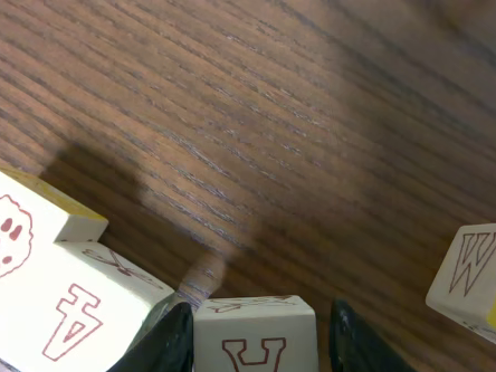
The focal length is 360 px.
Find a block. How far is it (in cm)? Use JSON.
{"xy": [254, 331], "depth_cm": 8.4}
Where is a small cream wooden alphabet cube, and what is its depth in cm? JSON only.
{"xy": [63, 335], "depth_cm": 8.4}
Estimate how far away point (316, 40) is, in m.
0.13
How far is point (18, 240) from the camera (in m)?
0.09
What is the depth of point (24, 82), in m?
0.12
